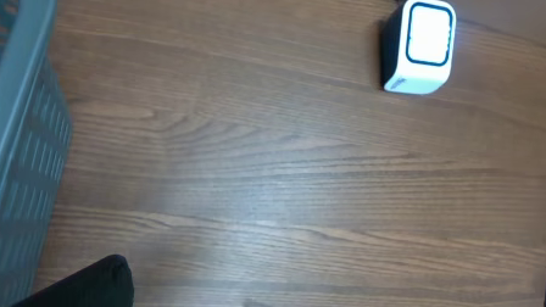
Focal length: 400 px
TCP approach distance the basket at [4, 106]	116 millimeters
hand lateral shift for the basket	left: 168 millimeters
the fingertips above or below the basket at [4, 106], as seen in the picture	below
